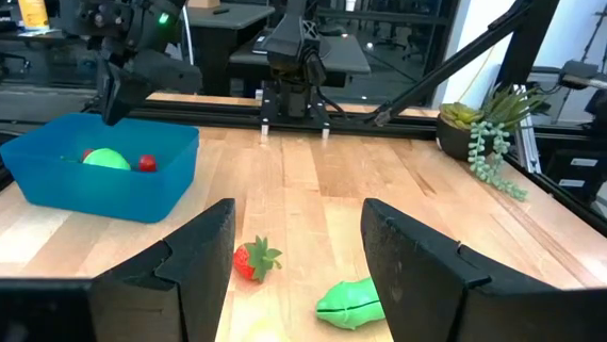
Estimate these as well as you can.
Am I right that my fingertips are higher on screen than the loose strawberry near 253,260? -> Yes.
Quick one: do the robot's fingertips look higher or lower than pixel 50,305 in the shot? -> Higher.
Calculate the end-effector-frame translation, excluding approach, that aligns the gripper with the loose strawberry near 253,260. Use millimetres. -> 24 mm to the left; 131 mm down.
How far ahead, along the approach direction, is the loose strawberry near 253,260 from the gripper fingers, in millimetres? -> Approx. 149 mm.
